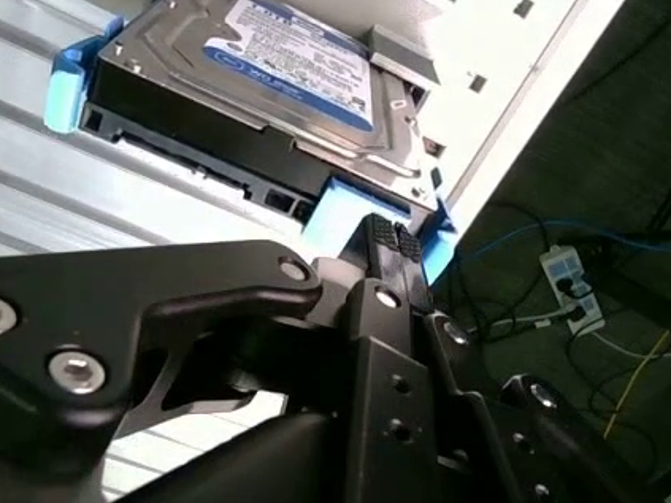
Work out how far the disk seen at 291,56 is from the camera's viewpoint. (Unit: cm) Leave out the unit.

23.1

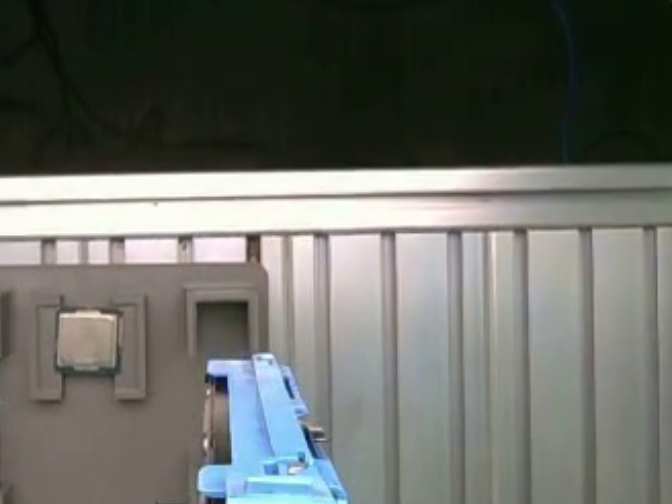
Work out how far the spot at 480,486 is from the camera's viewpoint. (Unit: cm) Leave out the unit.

50.3

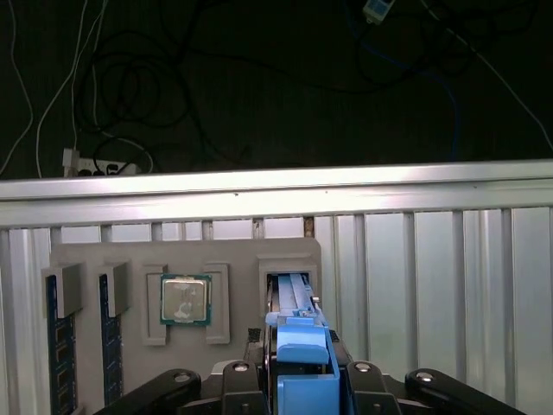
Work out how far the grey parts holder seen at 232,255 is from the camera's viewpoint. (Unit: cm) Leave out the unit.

26.1

